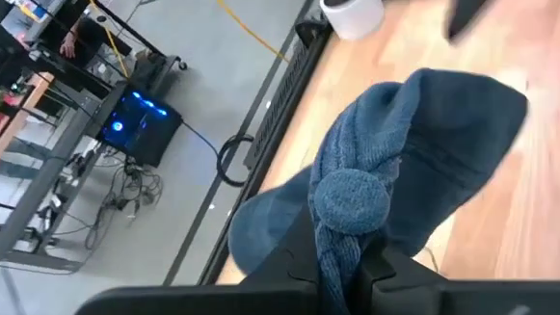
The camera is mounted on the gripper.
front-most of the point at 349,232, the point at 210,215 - The point at 349,232
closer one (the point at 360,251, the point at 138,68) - The point at 360,251
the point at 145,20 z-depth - 421.3 centimetres
